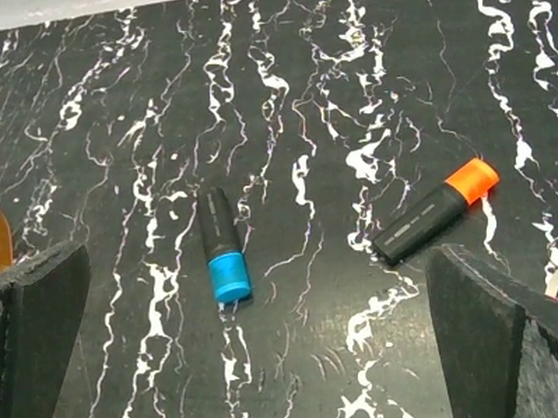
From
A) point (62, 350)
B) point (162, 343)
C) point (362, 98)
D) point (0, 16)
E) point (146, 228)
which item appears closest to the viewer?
point (62, 350)

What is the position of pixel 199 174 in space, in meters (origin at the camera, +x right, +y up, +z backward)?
(-0.070, 0.031, -0.533)

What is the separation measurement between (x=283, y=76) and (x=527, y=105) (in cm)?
22.6

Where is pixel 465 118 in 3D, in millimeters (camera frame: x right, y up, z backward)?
(156, 76, -503)

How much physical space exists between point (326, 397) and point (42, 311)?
29.8 centimetres

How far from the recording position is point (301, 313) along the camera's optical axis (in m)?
0.431

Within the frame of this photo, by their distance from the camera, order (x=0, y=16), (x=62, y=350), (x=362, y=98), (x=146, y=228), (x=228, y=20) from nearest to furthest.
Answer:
(x=62, y=350), (x=146, y=228), (x=362, y=98), (x=228, y=20), (x=0, y=16)

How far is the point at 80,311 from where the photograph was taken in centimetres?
14.6

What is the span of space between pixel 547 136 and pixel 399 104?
4.95 inches

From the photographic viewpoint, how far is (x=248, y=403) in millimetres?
401

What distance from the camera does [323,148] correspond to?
519 millimetres

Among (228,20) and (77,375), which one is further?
(228,20)

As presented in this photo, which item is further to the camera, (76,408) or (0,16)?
(0,16)

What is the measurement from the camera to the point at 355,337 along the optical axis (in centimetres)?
41.1

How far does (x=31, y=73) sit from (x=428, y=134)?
1.495ft

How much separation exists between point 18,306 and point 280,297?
339 millimetres

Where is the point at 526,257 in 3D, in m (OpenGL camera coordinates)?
(0.171, -0.034, -0.417)

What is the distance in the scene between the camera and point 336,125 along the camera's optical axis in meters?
0.532

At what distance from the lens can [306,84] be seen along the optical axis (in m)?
0.572

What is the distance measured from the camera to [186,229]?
499 mm

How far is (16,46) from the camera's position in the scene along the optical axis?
2.389 ft

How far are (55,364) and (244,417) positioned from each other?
286 mm

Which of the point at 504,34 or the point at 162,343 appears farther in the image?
the point at 504,34
